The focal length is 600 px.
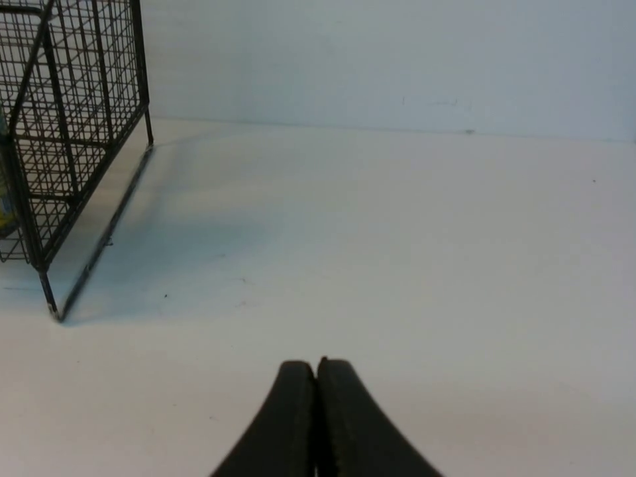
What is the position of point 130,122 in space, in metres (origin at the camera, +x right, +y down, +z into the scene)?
(-0.143, -0.089, 0.456)

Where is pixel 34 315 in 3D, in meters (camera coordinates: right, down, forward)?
(-0.166, 0.045, 0.347)

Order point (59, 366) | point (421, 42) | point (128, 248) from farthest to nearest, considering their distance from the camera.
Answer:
1. point (421, 42)
2. point (128, 248)
3. point (59, 366)

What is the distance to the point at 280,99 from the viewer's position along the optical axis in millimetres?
535

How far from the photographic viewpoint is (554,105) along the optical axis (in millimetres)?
535

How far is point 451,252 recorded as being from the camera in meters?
0.411

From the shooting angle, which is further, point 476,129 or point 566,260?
point 476,129

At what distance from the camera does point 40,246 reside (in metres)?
0.315

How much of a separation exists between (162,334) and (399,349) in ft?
0.442

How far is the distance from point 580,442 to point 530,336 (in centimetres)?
7.0

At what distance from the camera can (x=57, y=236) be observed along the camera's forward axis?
1.073 ft

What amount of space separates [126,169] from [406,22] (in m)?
0.255

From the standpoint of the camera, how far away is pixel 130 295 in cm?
36.3

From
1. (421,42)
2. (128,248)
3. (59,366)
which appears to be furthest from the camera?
(421,42)

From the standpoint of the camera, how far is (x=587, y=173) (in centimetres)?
50.4

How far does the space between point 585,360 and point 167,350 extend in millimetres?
232

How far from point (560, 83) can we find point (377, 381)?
339mm

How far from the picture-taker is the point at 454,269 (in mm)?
397

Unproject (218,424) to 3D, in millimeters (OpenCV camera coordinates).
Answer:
(-49, 92, 295)

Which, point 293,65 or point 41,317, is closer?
point 41,317

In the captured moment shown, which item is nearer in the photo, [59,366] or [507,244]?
[59,366]

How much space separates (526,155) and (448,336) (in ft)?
0.786

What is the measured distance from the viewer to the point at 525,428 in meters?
0.302
